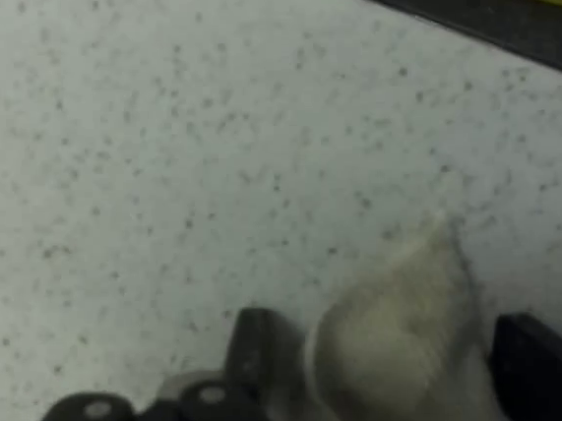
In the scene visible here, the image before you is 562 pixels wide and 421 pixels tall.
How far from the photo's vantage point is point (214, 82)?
152mm

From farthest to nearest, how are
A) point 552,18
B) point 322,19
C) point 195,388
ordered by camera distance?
point 552,18
point 322,19
point 195,388

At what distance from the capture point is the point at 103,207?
0.158 m

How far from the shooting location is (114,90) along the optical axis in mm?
152

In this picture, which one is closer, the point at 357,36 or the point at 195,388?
the point at 195,388

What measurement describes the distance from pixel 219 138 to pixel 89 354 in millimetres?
60

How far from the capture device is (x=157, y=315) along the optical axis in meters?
0.164

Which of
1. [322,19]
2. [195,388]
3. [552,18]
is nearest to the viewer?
[195,388]

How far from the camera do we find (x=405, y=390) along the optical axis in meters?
0.151

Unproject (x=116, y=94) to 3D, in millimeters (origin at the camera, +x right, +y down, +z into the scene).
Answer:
(-35, -24, 152)

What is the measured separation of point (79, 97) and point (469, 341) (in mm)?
99

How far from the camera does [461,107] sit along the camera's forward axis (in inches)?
6.00

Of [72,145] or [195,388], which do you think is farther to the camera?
[72,145]

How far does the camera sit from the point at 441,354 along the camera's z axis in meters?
0.151

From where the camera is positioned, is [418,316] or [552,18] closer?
[418,316]

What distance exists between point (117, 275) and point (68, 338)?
0.80 inches

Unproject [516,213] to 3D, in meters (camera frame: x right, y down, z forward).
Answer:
(0.050, 0.001, 0.158)

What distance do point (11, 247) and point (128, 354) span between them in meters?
0.036

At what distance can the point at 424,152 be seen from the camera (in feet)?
0.508

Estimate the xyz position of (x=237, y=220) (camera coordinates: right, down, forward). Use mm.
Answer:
(-10, 2, 159)

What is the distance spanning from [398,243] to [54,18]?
87 millimetres

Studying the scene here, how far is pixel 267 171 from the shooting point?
0.156 meters
